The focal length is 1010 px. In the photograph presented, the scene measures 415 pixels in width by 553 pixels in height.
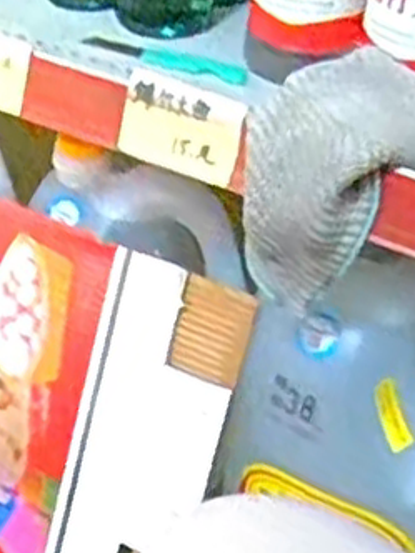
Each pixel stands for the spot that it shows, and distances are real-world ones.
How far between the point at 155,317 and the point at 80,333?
0.206ft

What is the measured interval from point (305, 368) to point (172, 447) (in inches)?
4.81

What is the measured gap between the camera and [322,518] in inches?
18.69

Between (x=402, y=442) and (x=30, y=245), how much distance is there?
11.66 inches

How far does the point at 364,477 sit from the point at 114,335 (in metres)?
0.199

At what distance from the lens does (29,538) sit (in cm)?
80.0

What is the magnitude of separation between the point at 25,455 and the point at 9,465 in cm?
2.0

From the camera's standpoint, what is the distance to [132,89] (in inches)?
23.84

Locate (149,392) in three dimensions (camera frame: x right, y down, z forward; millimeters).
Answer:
(-42, 83, 739)

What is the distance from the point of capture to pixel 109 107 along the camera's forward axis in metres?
0.617

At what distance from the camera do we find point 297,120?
56.4cm

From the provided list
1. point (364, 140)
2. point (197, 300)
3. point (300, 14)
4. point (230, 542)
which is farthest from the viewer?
point (197, 300)

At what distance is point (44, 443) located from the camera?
77.6cm

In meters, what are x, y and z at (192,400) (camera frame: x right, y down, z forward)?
(-0.011, 0.087, 0.727)

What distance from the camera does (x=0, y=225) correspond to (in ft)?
2.462

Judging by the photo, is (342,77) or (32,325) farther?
(32,325)

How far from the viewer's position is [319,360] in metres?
0.687

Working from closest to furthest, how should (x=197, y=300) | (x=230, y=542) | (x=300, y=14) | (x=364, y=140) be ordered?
(x=230, y=542)
(x=364, y=140)
(x=300, y=14)
(x=197, y=300)

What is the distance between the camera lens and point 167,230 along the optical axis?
74.1 centimetres

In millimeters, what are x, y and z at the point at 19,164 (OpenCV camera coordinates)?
(-169, -101, 896)

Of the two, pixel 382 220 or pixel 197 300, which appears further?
pixel 197 300

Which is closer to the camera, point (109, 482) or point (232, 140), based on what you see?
point (232, 140)

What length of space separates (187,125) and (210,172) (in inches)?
1.23
